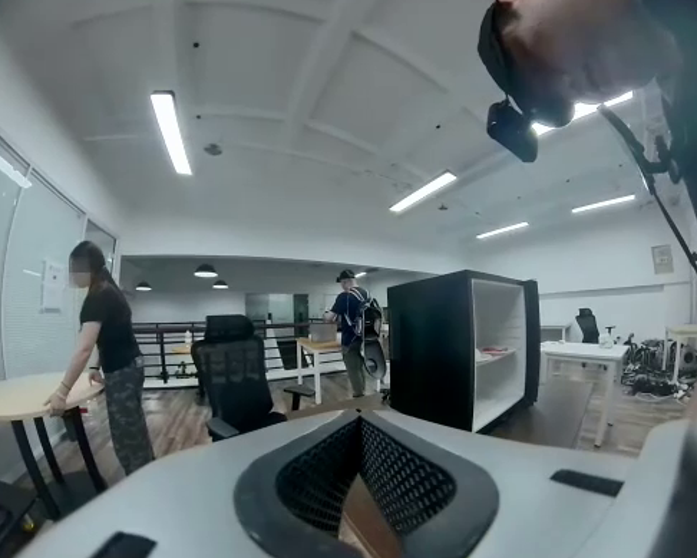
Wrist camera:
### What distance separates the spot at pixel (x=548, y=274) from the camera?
Close to 3.63 m.

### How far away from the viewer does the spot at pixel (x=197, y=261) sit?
4.25 m, roughly.

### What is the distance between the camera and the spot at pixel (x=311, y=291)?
The spot at pixel (x=311, y=291) sits about 5.23 m away.

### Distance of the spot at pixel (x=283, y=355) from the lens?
Somewhere near 4.30 m.

